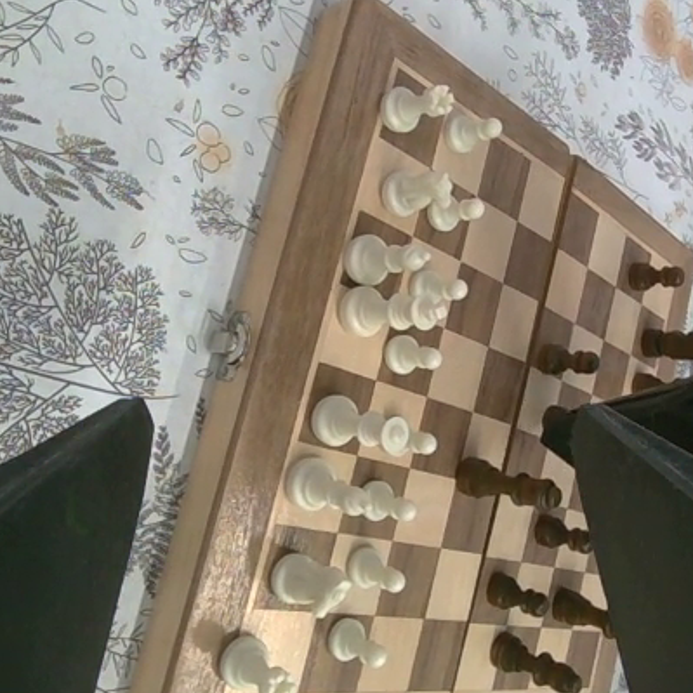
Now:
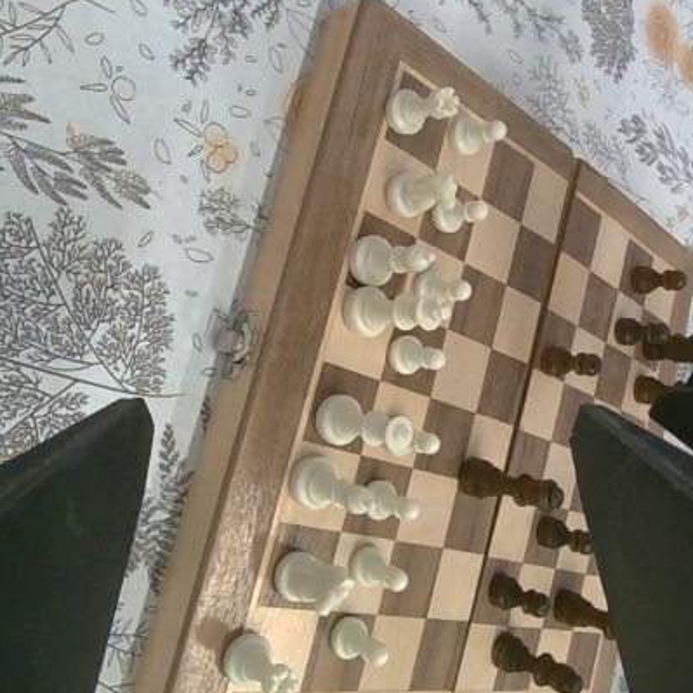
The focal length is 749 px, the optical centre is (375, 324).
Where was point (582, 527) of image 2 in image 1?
[581, 525]
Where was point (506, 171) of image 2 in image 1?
[502, 168]
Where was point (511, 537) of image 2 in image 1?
[509, 536]
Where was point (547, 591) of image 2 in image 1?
[546, 590]
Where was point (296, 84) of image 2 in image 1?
[289, 82]
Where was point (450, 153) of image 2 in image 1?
[445, 151]
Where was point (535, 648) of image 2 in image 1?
[534, 648]
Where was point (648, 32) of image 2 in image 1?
[645, 27]
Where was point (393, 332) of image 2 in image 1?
[389, 332]
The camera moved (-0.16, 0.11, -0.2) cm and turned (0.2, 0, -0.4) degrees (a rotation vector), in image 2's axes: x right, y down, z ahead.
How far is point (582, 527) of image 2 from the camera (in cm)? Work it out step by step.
In image 1: (581, 525)
Lens distortion: small
Corrected for the turn = (581, 525) rotated by (-0.2, 0, 0.4) degrees = (580, 529)
Shift in x = 580 − 582 = -2 px, too small to triangulate
Depth by eye ≈ 39.4 cm
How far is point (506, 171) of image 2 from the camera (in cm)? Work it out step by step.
In image 1: (502, 168)
Lens distortion: small
Corrected for the turn = (502, 168) rotated by (-0.2, 0, 0.4) degrees = (503, 172)
Shift in x = 503 − 506 = -3 px, too small to triangulate
Depth by eye ≈ 34.5 cm
